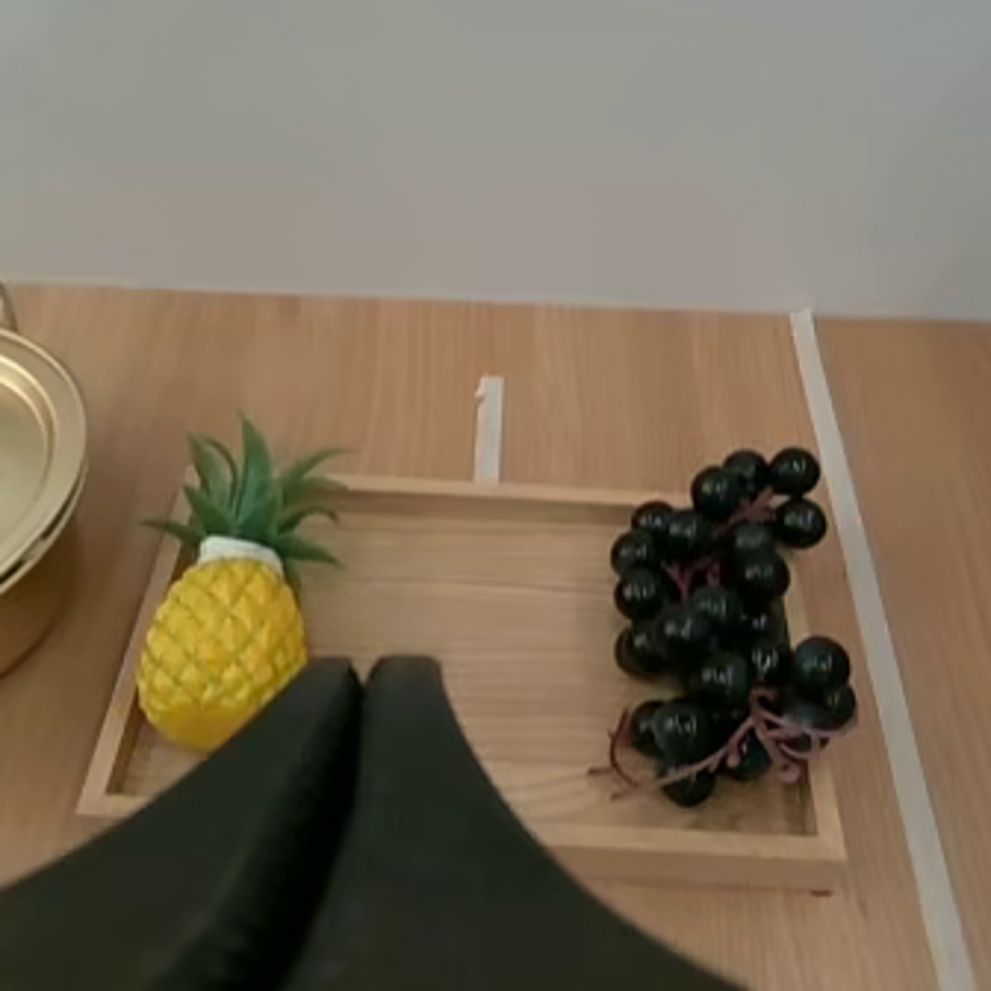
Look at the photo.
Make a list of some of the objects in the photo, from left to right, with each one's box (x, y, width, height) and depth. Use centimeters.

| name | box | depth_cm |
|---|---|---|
| wooden tray | [77, 478, 769, 413] | 47.7 |
| yellow toy pineapple | [136, 419, 203, 333] | 39.0 |

